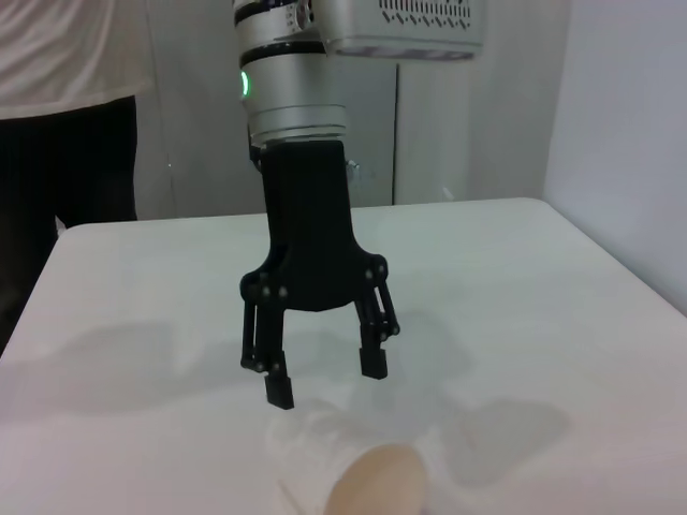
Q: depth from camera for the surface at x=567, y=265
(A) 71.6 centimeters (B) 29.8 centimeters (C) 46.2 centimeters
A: A
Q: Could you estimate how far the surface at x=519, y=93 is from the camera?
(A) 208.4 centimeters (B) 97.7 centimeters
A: B
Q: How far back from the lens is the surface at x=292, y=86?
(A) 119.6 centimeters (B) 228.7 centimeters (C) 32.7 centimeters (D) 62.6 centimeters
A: C
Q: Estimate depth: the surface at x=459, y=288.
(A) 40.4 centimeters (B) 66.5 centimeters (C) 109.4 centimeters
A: B
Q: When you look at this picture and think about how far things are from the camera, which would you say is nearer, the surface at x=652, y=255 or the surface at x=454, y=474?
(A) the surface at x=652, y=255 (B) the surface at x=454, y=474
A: B
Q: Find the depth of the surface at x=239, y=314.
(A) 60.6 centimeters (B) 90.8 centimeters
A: A
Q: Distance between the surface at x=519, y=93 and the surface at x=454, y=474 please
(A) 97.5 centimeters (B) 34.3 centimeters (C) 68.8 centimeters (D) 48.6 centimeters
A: C
